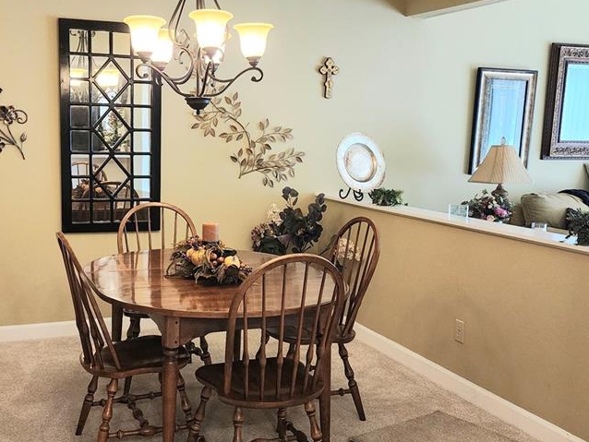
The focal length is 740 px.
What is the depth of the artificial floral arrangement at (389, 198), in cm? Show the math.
Edge pixels: (369, 196), (403, 198)
Physical size: about 22.0 cm
Size in pixels = sqrt((403 - 369)^2 + (198 - 196)^2) = 34 px
Distance from the camera = focal length * physical size / size in pixels = 740 * 22.0 / 34 = 478.8 cm
